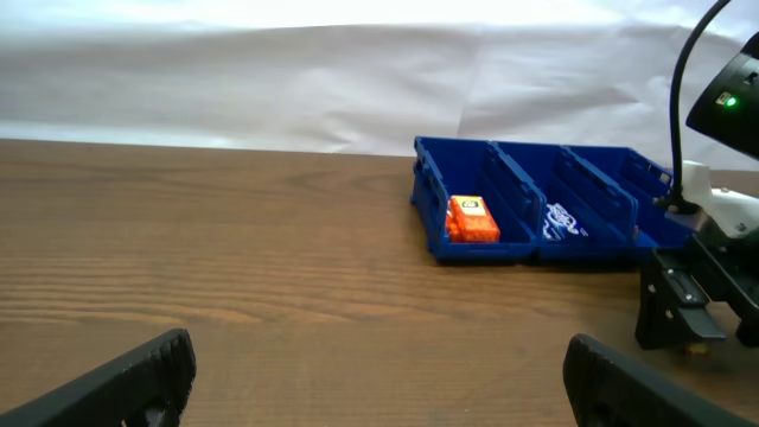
> How far off is the blue candy at [560, 220] from the hand's fingertips? Reply in plain English.
400 mm, roughly.
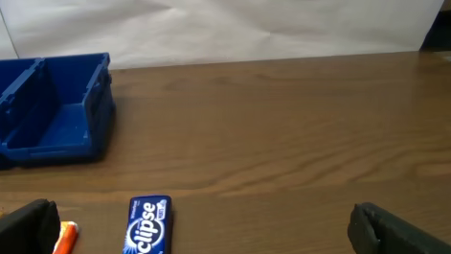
> How far off is the wrists from the hand's fingertips? Reply in plain English.
53 mm, roughly.
